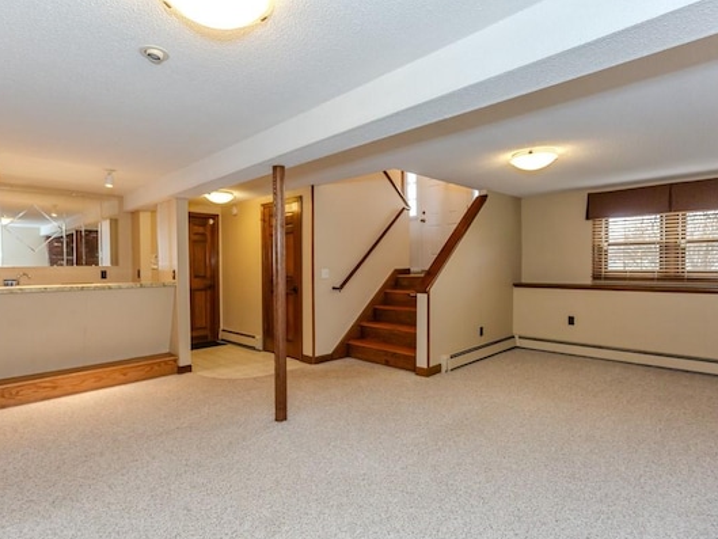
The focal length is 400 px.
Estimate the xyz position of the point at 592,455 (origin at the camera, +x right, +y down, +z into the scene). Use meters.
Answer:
(1.50, 1.20, 2.62)

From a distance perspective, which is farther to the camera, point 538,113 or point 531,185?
point 531,185

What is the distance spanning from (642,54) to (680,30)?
0.16m

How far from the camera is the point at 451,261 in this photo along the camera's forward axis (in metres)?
4.75

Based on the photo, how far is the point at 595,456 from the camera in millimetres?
2602

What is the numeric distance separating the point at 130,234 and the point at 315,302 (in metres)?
2.92

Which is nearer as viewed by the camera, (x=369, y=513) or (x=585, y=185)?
(x=369, y=513)

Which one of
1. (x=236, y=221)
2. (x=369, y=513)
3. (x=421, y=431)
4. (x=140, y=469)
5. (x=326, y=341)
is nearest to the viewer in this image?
(x=369, y=513)

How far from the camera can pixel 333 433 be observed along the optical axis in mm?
2899

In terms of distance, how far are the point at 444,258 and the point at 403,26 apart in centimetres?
321

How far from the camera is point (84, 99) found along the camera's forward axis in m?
2.37

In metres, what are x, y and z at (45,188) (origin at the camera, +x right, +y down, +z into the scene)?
(-3.85, -1.00, 4.71)

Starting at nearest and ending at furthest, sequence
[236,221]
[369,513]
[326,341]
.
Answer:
1. [369,513]
2. [326,341]
3. [236,221]

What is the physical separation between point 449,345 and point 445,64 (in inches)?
134

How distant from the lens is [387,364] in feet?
15.7

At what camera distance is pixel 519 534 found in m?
1.86

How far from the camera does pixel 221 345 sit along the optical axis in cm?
620

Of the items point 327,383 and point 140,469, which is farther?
point 327,383

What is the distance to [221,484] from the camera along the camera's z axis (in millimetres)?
2202

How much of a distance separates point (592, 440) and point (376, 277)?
3319mm

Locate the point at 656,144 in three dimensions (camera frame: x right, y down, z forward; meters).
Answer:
(2.51, -1.06, 3.50)

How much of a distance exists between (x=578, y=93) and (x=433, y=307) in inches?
101

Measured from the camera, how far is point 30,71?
201 centimetres
